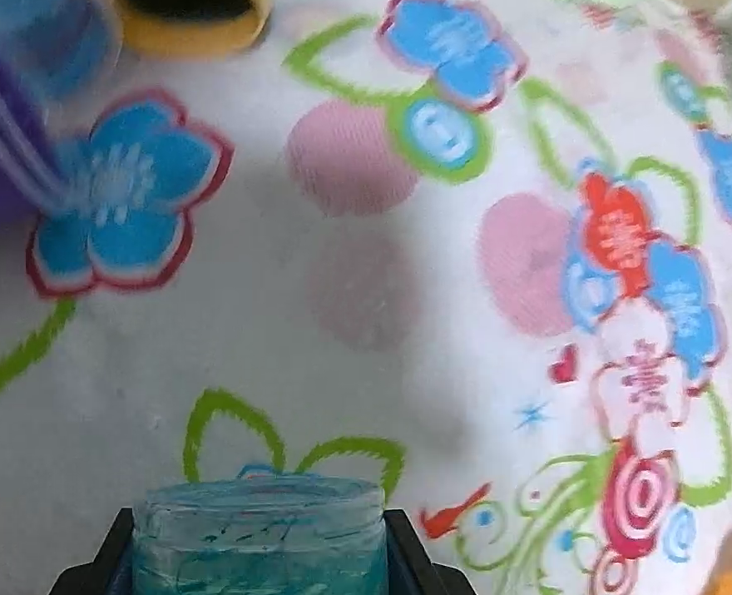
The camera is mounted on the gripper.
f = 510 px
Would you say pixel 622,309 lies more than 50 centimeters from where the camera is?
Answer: Nope.
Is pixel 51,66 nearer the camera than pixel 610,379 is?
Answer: Yep.
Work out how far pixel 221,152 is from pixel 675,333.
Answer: It's about 22.7 centimeters.
